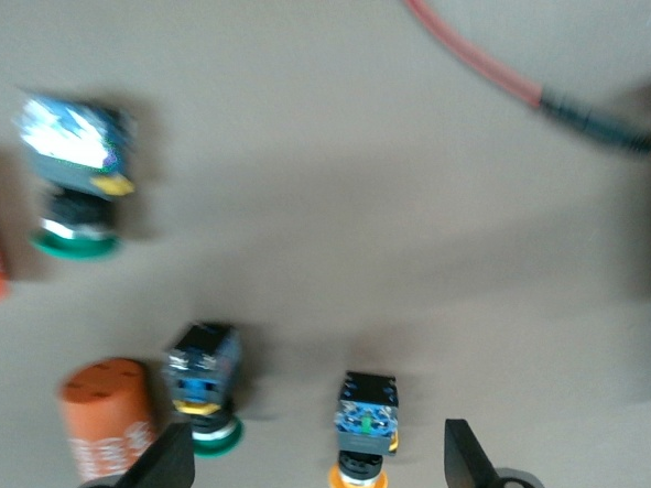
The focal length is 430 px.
How much do the fingers need to go left or right to get in line with the orange cylinder at pixel (x=106, y=410)?
left by 13.4 centimetres
How far ahead of the fingertips is the orange cylinder at pixel (x=106, y=410), measured along the gripper's pointing direction?
8.5 centimetres
